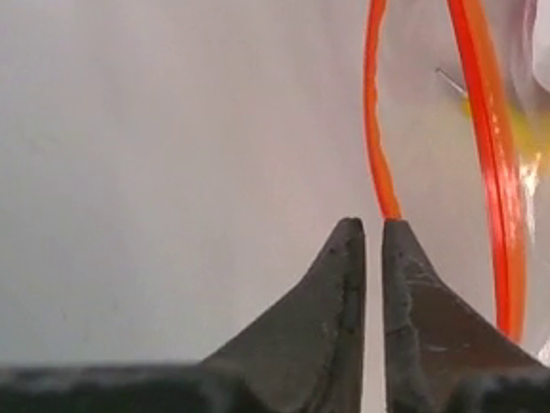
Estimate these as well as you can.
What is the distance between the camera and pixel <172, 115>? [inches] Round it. 12 in
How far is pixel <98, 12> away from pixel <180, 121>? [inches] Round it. 2 in
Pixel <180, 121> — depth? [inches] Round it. 12 in
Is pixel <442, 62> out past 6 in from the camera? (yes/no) yes
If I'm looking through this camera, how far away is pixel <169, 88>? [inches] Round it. 12 in
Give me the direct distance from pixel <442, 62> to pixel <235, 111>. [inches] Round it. 4 in
